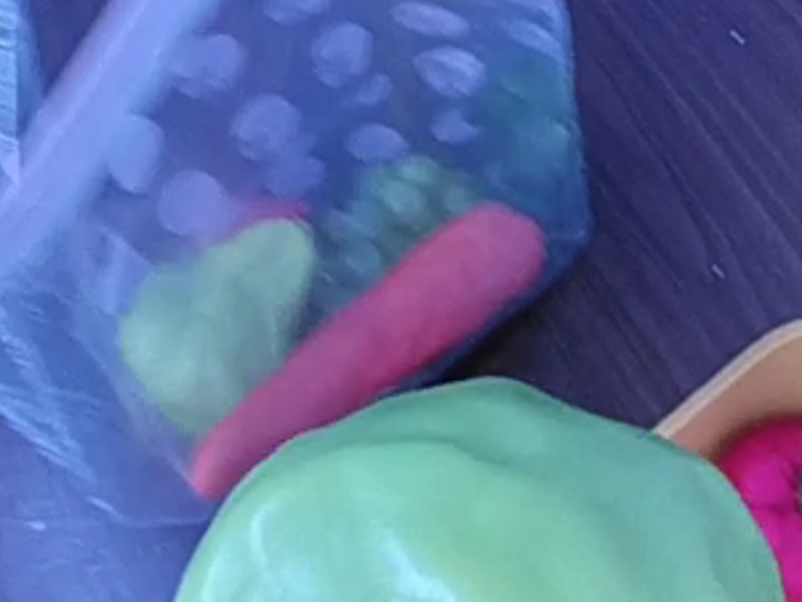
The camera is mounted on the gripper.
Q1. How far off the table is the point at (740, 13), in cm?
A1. 0.0

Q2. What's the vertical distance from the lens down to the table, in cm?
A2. 38.9

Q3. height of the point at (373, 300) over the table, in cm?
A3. 8.7

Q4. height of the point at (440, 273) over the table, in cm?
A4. 7.8

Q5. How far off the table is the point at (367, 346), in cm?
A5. 7.4

